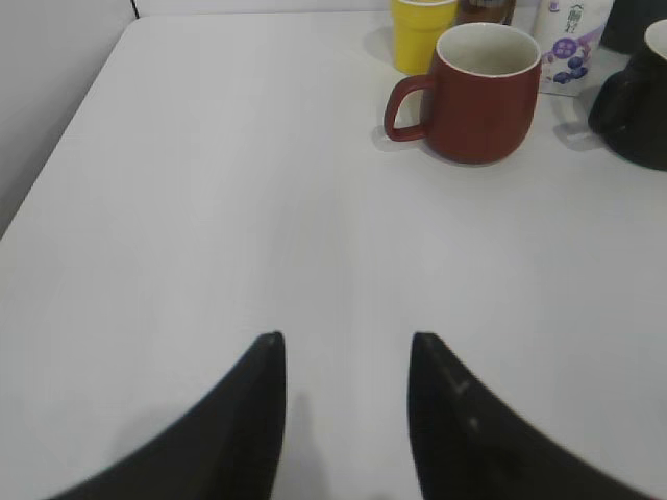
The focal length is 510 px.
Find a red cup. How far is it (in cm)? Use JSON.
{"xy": [480, 83], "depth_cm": 37.3}
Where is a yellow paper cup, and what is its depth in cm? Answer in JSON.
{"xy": [420, 20], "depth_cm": 46.2}
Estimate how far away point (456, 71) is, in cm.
37.4
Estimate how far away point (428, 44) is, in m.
0.483
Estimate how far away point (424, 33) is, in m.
0.473
